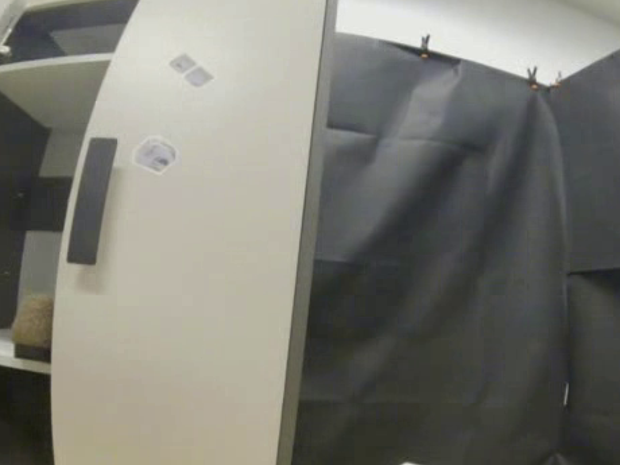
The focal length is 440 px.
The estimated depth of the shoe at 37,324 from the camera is 16 inches.
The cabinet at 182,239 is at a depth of 17 inches.
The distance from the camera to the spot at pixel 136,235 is 17 inches.
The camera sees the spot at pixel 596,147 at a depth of 39 inches.
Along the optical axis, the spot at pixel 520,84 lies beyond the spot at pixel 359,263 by 7 inches.
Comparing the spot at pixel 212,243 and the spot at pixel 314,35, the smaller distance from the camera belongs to the spot at pixel 212,243.
